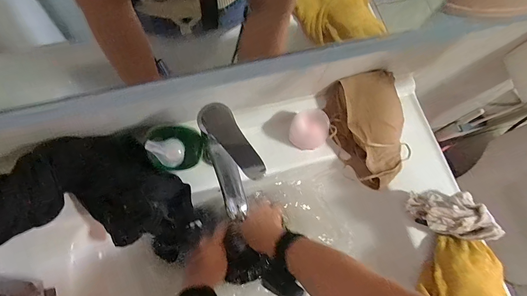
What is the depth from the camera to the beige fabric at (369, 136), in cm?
52.2
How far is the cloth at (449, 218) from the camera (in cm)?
47.4
